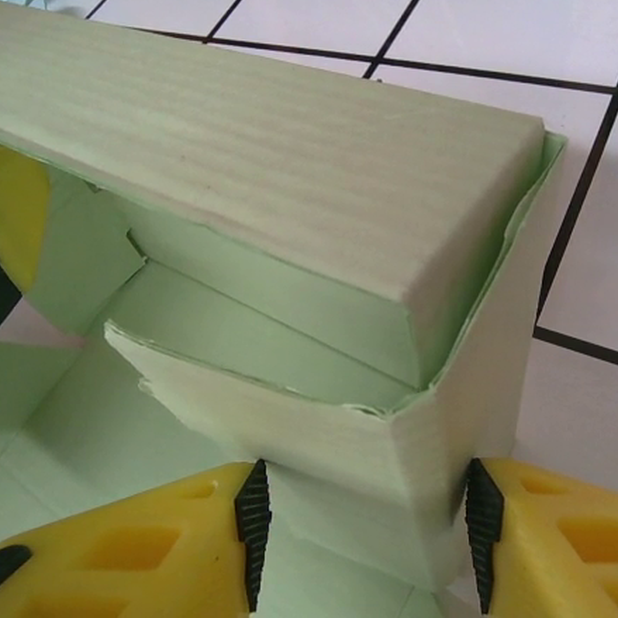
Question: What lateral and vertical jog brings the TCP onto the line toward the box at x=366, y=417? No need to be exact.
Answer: Left 0 cm and up 3 cm

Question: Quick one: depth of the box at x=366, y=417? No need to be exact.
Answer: 6 cm

